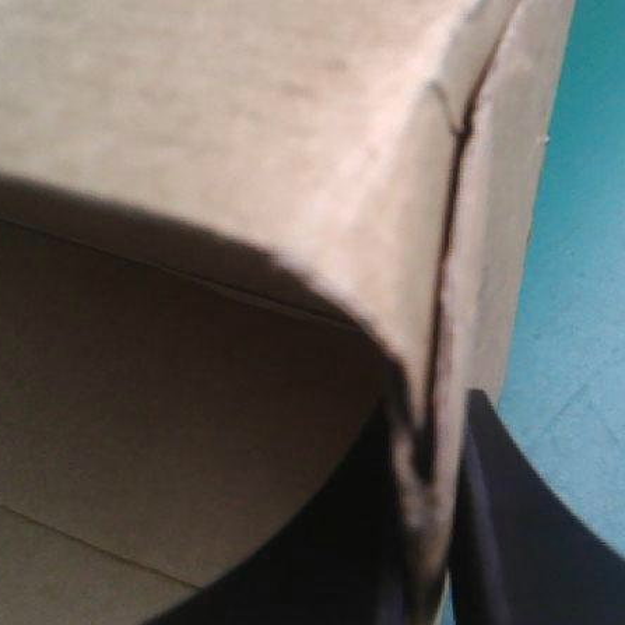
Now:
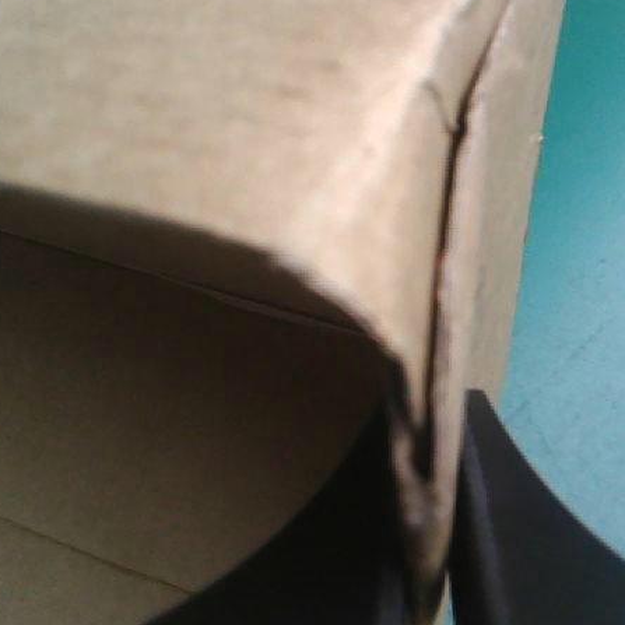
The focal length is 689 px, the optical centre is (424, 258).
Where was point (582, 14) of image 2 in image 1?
out of view
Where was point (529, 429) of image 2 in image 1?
[590, 417]
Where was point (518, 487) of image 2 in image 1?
on the gripper
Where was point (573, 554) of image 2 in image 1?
on the gripper
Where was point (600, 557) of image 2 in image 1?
on the gripper
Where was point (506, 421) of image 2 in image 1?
[563, 408]
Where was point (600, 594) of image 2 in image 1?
on the gripper
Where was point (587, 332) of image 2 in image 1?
out of view
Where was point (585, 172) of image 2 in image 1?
out of view
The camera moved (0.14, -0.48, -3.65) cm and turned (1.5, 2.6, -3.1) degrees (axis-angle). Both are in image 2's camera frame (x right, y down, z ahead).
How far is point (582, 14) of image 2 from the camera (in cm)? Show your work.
Match in image 1: out of view, so can't triangulate
Depth ≈ 44.3 cm
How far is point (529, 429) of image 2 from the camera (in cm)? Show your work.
Match in image 1: (590, 417)
Lens distortion: small
With the camera's turn undone = (590, 417) rotated by (-1.5, -2.6, 3.1) degrees = (549, 442)
Parallax in x = 549 − 529 = 20 px
Pixels from centre = 549 − 424 = 125 px
Depth = (focal length × move right − pixels from centre × move ahead) ÷ parallax = (689 × 0.14 − 125 × (-3.65)) ÷ 20 = (96.46 − (-456.25)) ÷ 20 = 552.71 ÷ 20 = 27.6 cm
